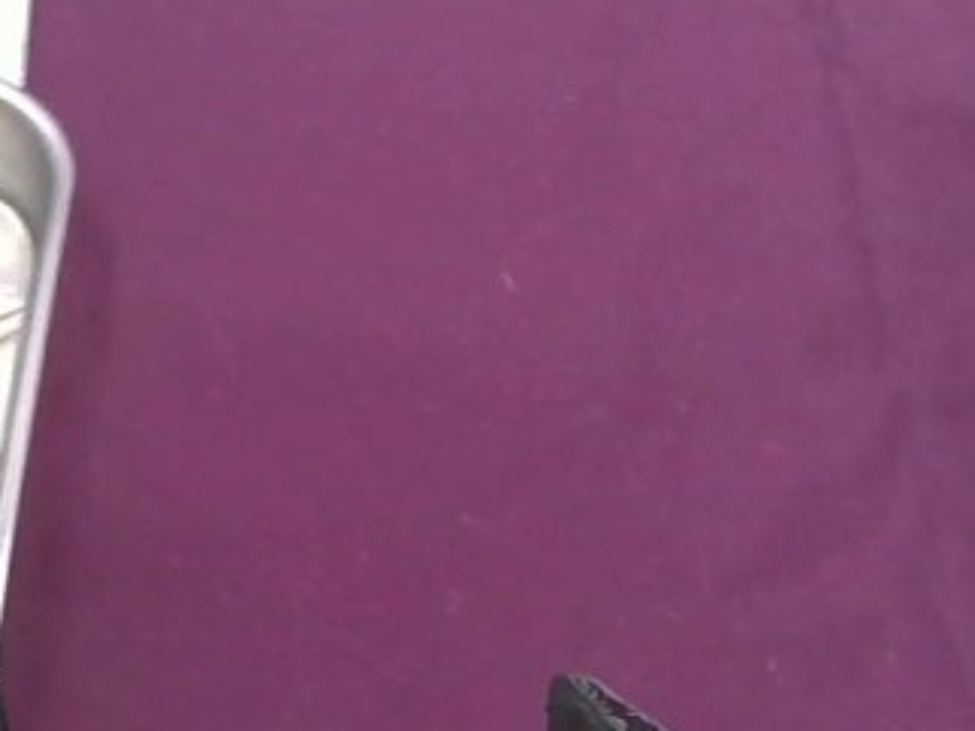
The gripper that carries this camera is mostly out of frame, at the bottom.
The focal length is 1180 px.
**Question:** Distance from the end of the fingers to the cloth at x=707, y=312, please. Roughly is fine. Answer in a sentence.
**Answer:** The gap between the jaw tips and the cloth is about 29 centimetres.

